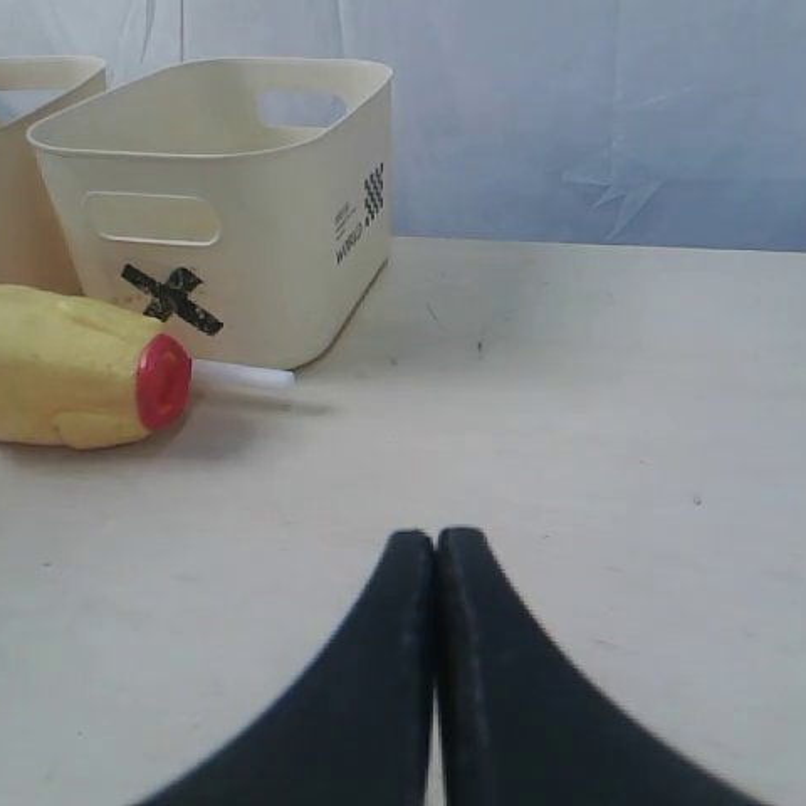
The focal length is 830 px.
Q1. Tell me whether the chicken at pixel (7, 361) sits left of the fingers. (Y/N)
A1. Y

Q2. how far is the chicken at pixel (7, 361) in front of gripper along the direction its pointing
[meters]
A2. 0.287 meters

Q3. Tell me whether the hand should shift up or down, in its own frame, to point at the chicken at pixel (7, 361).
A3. down

